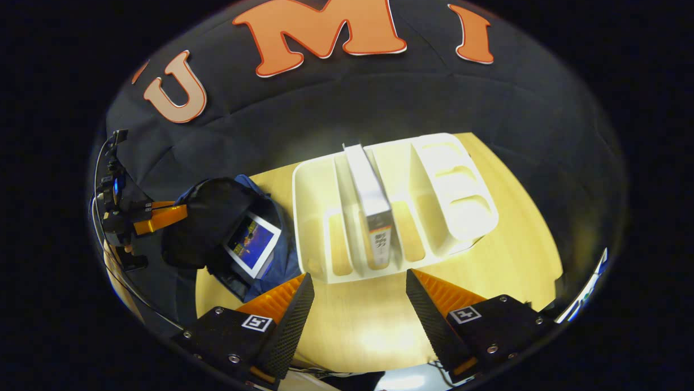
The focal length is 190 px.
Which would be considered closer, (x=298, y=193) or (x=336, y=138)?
(x=298, y=193)

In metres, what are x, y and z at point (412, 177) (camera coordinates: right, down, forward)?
(0.155, -0.049, 0.407)

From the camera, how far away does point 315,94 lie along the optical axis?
41.3 cm

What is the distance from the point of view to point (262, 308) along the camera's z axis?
0.083 m

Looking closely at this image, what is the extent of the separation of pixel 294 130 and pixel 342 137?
16.3 centimetres

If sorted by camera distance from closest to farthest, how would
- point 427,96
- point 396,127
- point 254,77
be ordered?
point 254,77
point 427,96
point 396,127

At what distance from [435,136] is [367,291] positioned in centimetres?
40.3

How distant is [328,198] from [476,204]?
33.9 centimetres

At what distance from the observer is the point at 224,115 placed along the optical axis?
0.407 m

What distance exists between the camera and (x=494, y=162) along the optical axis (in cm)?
50.6

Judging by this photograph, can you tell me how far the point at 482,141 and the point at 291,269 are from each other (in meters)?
0.938

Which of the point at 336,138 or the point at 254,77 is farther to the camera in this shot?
the point at 336,138

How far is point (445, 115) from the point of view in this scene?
509 millimetres

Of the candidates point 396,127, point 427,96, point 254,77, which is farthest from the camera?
point 396,127

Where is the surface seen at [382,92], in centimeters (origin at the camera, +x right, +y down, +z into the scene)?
(9.8, -32.6, 42.6)

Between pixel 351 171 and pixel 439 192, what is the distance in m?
0.161

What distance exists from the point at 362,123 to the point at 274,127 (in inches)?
11.02

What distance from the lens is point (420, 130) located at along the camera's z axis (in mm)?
582

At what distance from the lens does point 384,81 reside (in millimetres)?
389

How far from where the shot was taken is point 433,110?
490 mm

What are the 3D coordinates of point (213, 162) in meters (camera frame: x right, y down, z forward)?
(-0.522, -0.149, 0.564)

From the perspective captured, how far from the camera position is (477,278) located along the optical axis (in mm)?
299
